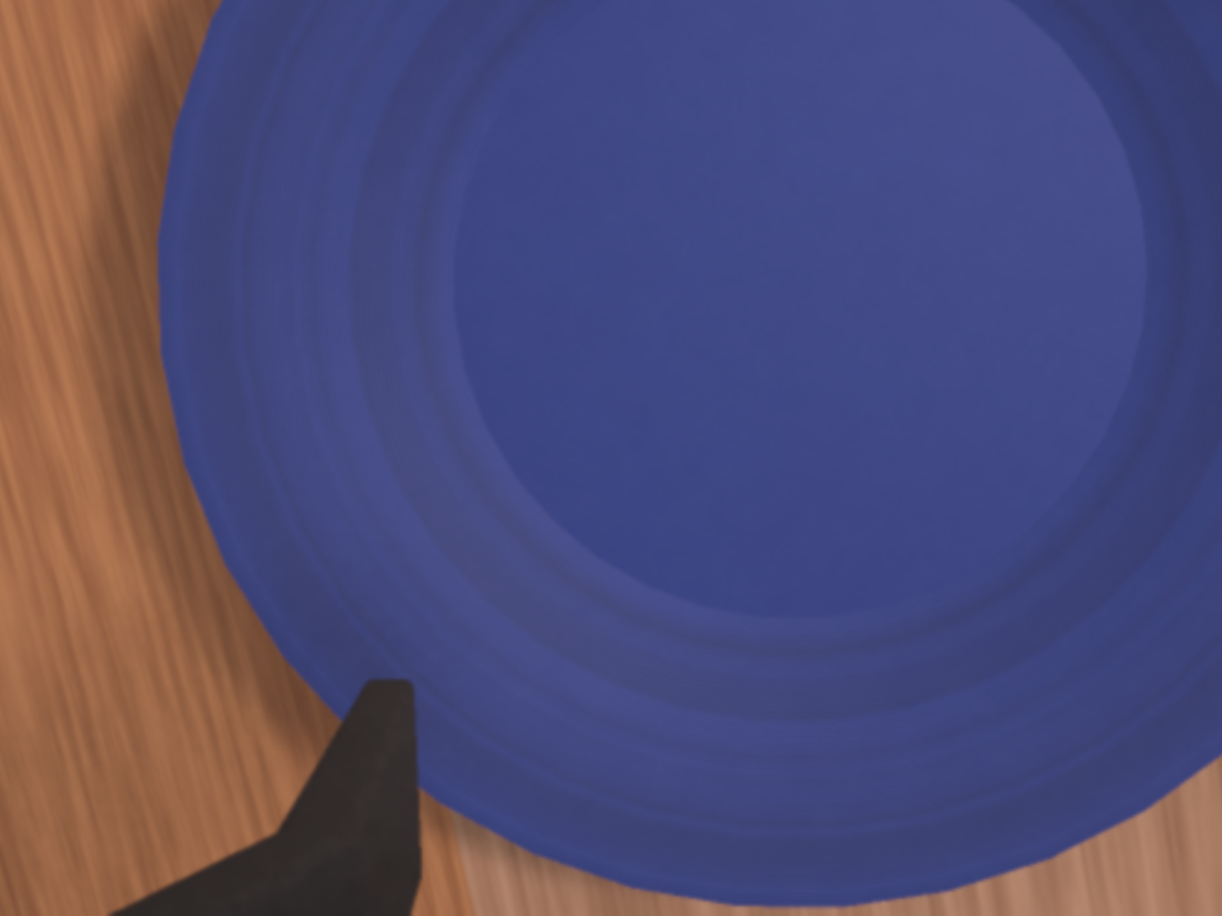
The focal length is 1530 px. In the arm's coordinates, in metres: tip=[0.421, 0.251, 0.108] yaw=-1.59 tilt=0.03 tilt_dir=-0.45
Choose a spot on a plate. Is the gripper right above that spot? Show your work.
Plate: pixel (810, 265)
Where the gripper would land: (784, 326)
Offset right in the picture ≈ 0.005 m
Offset up in the picture ≈ 0.011 m
Picture right, in the arm's axes = (cos(yaw), sin(yaw)) = (cos(-1.59), sin(-1.59)) = (-0.019, -1.000)
Picture up, in the arm's axes = (-sin(yaw), cos(yaw)) = (1.000, -0.019)
Move = offset right × picture right + offset up × picture up = 0.005 × (-0.019, -1.000) + 0.011 × (1.000, -0.019) = (0.011, -0.005) m
Target = tip + move = (0.421, 0.251) + (0.011, -0.005) = (0.432, 0.246) m
Distance to move = √(0.011² + (-0.005)²) = 0.012 m
Lined up (within 0.02 m)? 0.012 < 0.02, so yes
